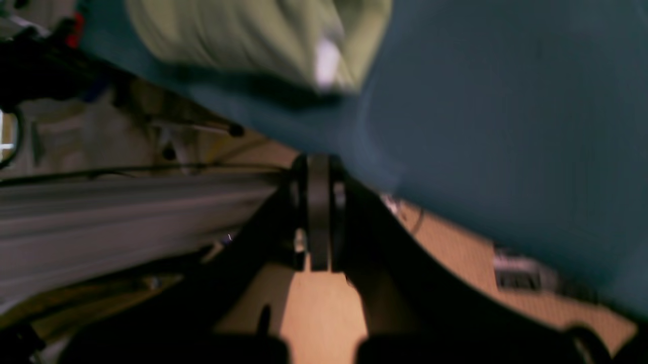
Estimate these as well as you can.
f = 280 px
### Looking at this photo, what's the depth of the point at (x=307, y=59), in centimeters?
~18 cm.

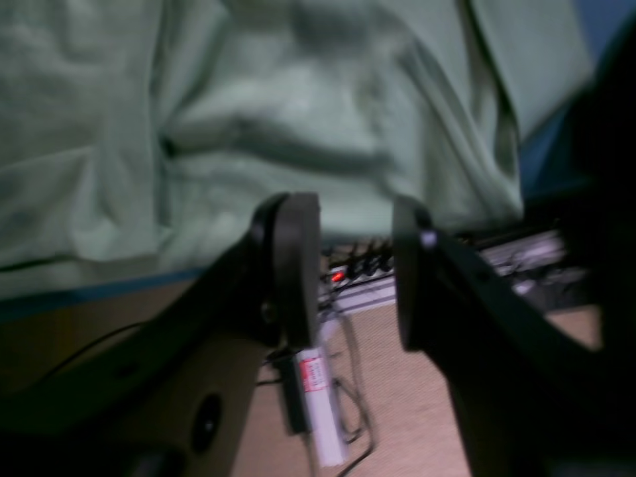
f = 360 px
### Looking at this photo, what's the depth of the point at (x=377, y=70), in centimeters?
~17 cm.

